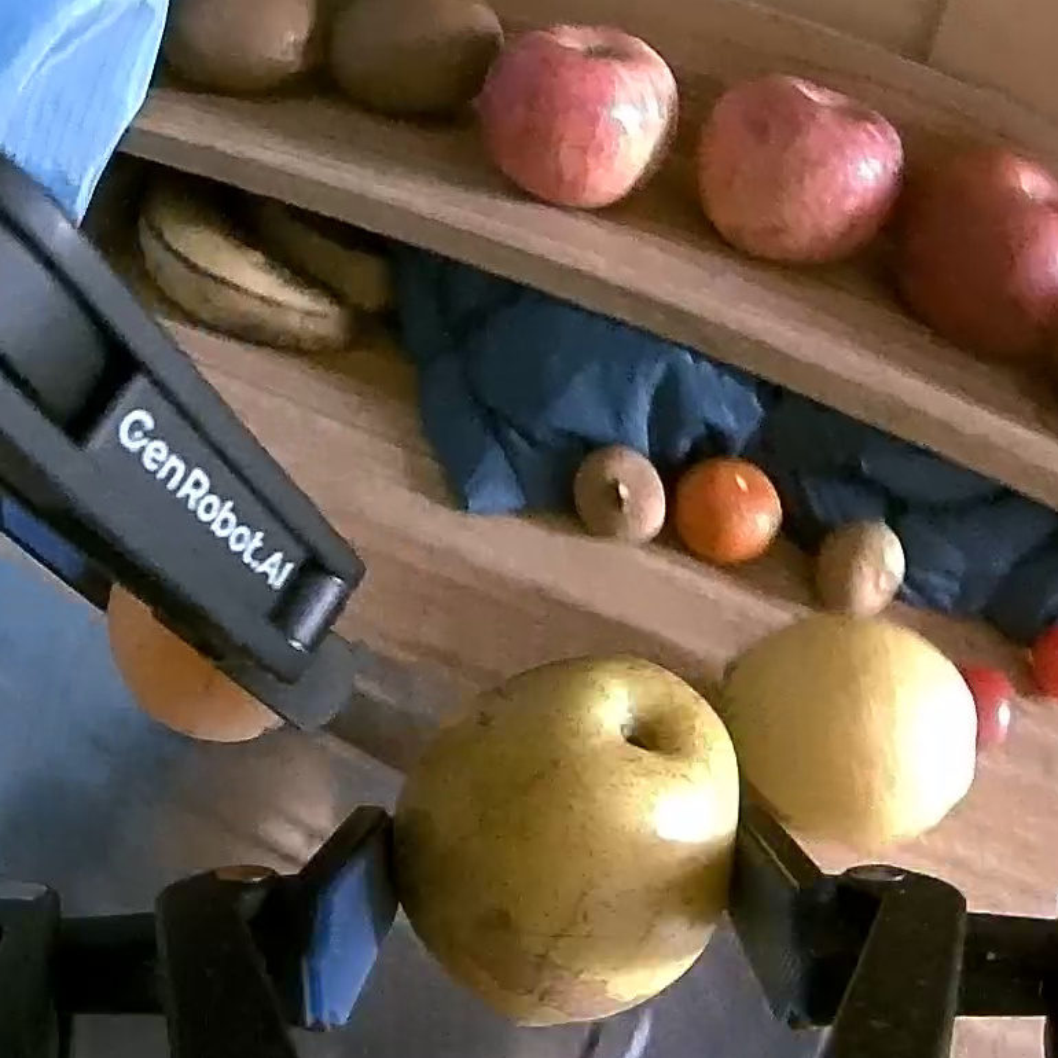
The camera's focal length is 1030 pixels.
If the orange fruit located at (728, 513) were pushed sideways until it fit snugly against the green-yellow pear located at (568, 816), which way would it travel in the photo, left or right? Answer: Left
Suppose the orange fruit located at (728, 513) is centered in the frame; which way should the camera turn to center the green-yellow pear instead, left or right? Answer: Left
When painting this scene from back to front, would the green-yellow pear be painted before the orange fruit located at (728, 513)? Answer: No
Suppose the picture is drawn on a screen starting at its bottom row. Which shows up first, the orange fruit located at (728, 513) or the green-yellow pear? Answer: The green-yellow pear
